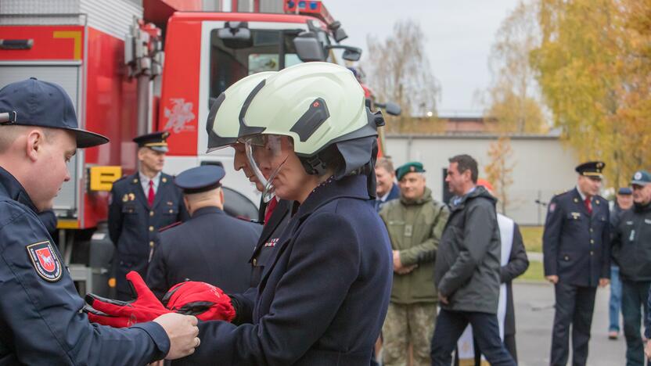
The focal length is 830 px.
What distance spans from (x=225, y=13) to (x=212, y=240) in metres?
3.59

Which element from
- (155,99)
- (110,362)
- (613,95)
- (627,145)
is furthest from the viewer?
(613,95)

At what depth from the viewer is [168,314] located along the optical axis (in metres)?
2.53

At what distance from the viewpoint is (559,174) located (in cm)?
3675

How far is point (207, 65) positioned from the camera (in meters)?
7.43

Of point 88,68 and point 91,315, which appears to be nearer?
point 91,315

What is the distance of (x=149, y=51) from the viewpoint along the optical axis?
24.3 ft

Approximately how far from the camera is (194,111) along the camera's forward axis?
7.43 m

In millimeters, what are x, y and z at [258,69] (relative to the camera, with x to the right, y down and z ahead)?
(-594, -1011, 7328)

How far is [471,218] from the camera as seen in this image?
6.47 metres

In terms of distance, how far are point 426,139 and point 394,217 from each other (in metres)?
29.8

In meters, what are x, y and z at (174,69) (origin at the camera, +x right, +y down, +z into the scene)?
(-1.37, -1.02, 7.48)

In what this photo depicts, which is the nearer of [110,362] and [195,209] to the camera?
[110,362]

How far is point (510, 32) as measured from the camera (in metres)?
41.6

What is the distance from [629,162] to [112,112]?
1849cm

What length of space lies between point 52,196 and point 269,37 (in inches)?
201

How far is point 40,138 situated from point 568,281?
6.54 meters

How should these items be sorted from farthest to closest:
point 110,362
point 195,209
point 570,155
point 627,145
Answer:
point 570,155 > point 627,145 > point 195,209 > point 110,362

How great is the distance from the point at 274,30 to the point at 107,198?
2.07 metres

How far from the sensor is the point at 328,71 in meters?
2.46

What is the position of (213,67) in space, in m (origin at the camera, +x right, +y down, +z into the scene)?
(-1.01, -1.04, 7.43)

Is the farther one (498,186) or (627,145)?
(498,186)

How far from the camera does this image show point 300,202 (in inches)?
104
